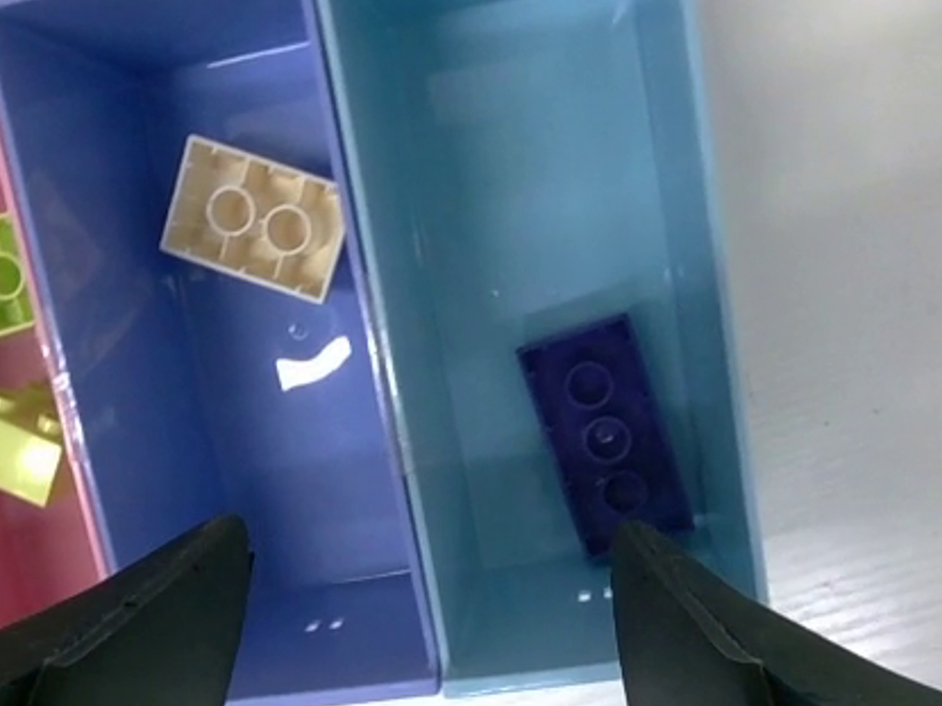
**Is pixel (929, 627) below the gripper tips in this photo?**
Yes

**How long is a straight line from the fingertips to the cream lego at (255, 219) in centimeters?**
About 12.4 cm

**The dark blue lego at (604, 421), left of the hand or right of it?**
Right

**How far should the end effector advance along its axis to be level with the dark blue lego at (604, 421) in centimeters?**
About 7.6 cm

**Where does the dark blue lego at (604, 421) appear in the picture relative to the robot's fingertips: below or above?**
Above

